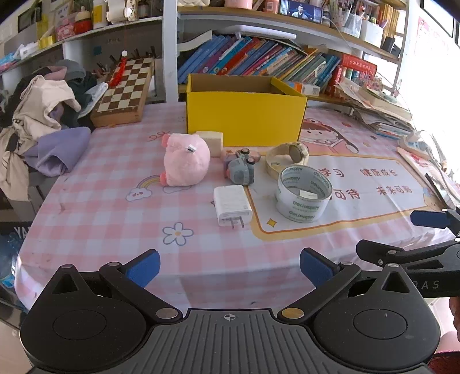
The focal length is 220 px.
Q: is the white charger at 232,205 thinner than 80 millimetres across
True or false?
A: true
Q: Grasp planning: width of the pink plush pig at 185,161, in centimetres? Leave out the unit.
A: 7.0
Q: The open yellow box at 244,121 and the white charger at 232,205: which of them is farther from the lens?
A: open yellow box
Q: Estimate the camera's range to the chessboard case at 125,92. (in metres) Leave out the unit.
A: 0.498
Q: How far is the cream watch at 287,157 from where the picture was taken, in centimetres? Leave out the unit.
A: 41.8
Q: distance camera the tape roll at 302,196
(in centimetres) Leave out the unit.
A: 29.6
